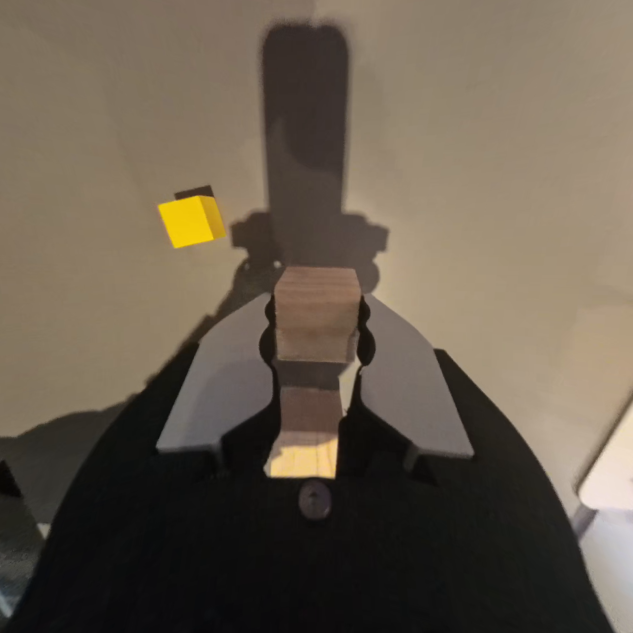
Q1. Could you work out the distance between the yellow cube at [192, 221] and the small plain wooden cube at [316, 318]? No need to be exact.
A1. 4 inches.

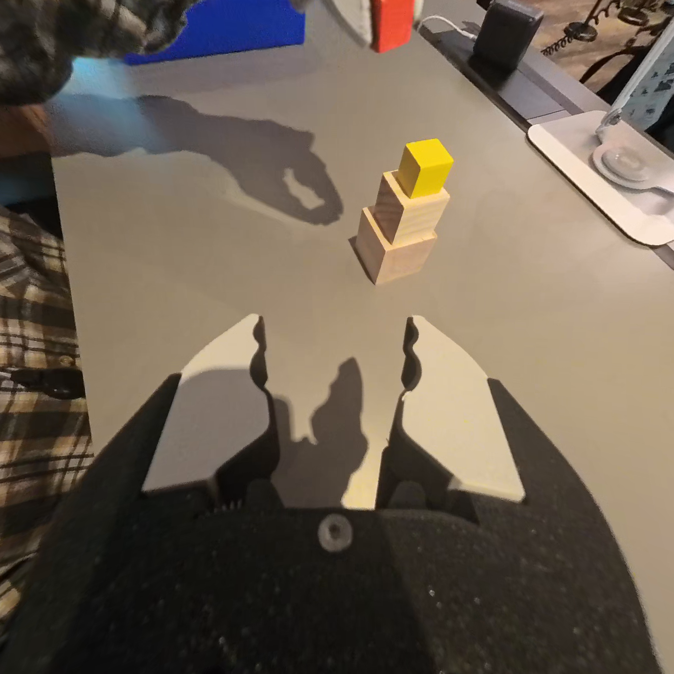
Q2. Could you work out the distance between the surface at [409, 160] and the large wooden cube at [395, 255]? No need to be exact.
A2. 3 inches.

